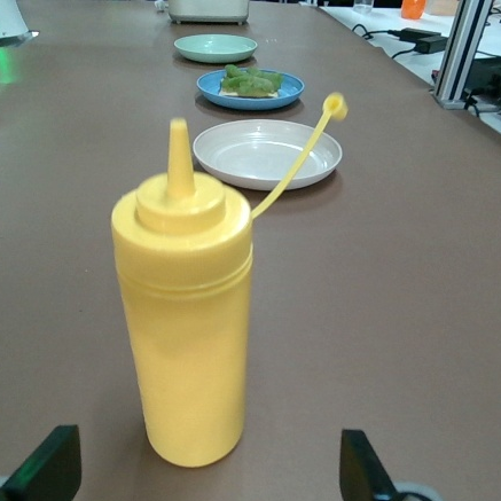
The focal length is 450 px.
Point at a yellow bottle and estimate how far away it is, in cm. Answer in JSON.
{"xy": [180, 226], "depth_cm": 16.9}
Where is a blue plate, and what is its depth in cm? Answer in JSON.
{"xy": [209, 83], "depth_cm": 83.4}
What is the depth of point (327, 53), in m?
1.126
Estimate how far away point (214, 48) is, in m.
1.085
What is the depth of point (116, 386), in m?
0.315
